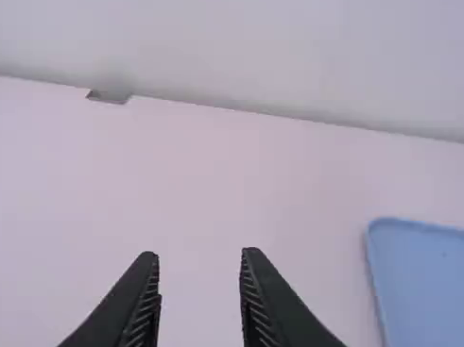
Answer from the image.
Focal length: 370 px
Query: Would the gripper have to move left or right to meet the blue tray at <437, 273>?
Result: right
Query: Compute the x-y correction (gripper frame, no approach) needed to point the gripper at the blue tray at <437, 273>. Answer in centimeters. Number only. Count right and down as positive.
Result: [23.7, 21.4]
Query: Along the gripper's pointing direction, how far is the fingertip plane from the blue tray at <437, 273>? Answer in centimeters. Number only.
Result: 20.1
